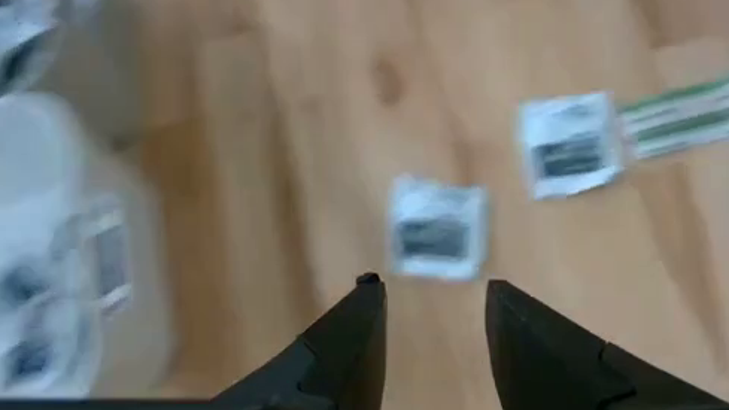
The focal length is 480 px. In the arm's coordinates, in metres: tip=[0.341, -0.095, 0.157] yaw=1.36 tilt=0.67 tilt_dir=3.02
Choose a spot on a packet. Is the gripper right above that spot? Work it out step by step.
Packet: pixel (439, 227)
Where the gripper would land: (442, 350)
Gap right in the image ~ 0.000 m
Gap up in the image ~ 0.063 m
Image right, in the arm's axes = (cos(yaw), sin(yaw)) = (cos(1.36), sin(1.36)) = (0.209, 0.978)
Image up, in the arm's axes = (-sin(yaw), cos(yaw)) = (-0.978, 0.209)
Move = gap right * image right + gap up * image up = 0.000 * (0.209, 0.978) + 0.063 * (-0.978, 0.209) = (-0.062, 0.013) m
New position = tip + move = (0.341, -0.095) + (-0.062, 0.013) = (0.279, -0.082) m
Length of the move = sqrt((-0.062)**2 + 0.013**2) = 0.063 m
Lined up (within 0.02 m)? 0.063 >= 0.02, so no
